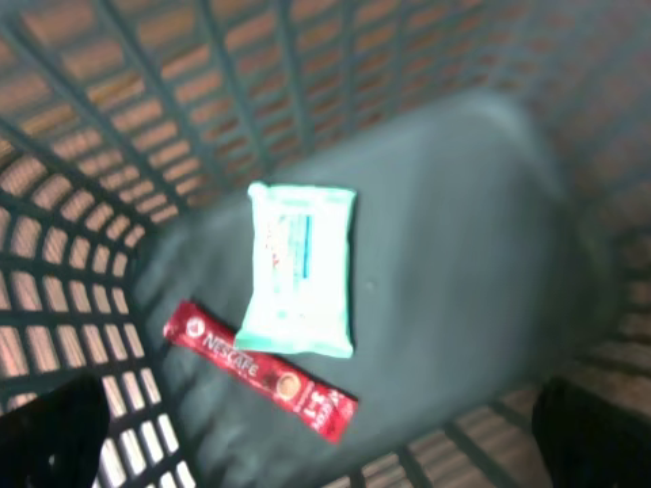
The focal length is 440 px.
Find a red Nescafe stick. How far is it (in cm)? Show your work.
Location: (261, 372)
Opposite edges: (171, 317), (348, 423)
Size in the image = √((348 - 171)² + (423 - 317)²) = 206 px
Physical size ≈ 15.6 cm
Distance from the camera = focal length × physical size / size in the image = 440 × 15.6 / 206 = 33.3 cm
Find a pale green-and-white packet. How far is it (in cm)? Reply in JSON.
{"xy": [303, 266], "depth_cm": 32.8}
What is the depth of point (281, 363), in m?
0.329
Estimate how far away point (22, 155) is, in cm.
22.2
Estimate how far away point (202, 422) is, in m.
0.329
